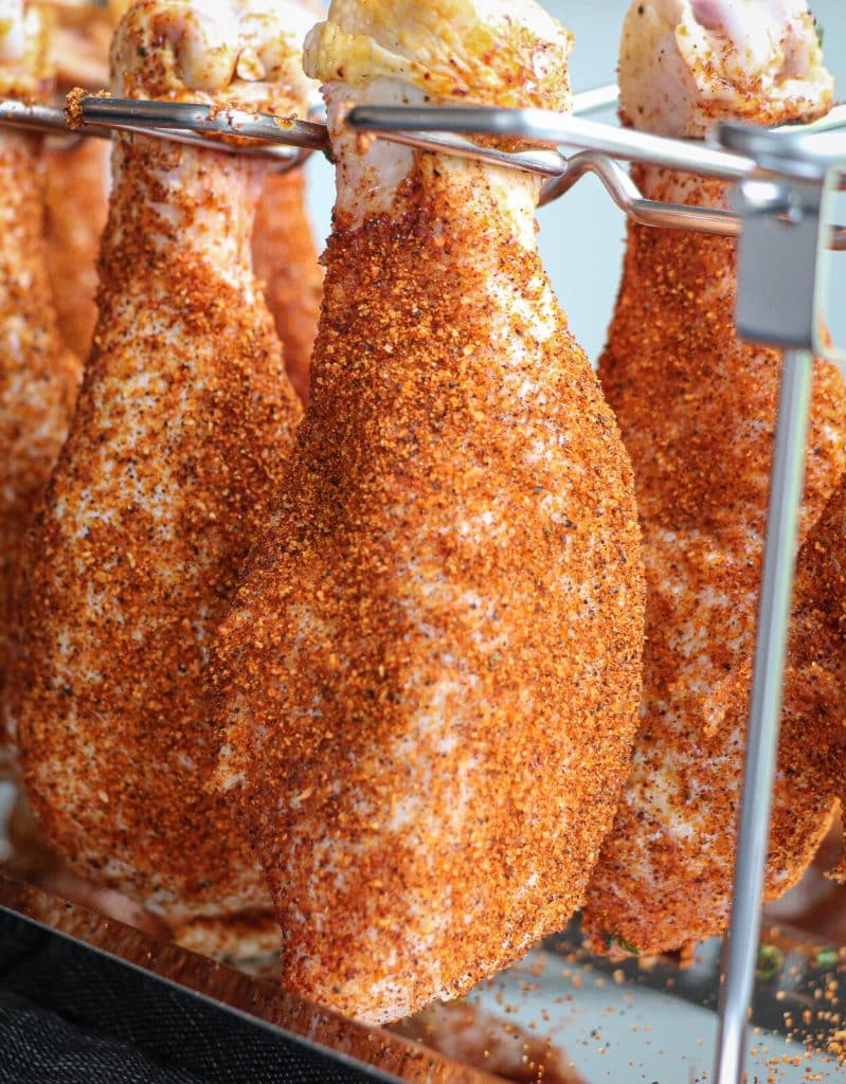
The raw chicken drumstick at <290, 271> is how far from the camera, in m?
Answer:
I'd estimate 0.306 m.
